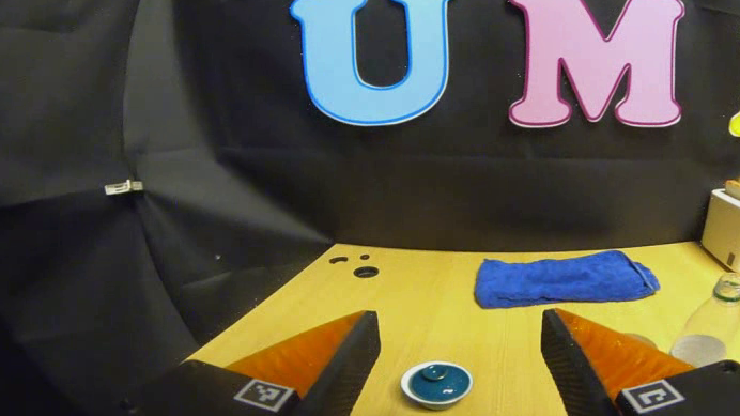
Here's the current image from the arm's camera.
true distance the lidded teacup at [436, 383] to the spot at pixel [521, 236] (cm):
45.7
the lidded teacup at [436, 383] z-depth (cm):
34.9
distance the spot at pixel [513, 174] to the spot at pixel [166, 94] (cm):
85.1
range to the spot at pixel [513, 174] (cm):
61.3
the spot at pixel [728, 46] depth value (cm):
30.3
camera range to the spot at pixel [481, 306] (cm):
56.2
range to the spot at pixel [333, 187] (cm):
77.0
